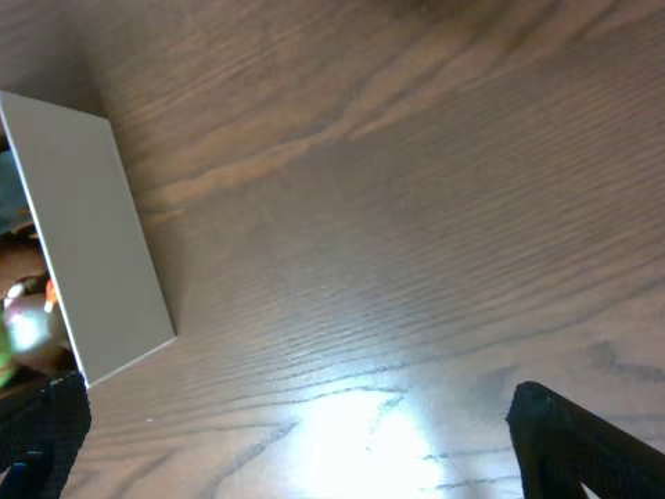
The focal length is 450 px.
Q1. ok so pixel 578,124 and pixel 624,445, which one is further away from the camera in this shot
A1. pixel 578,124

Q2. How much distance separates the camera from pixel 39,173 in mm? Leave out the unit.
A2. 251

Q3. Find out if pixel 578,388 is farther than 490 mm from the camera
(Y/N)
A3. N.

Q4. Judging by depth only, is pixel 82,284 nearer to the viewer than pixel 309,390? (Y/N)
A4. Y.

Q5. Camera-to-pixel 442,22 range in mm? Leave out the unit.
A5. 298

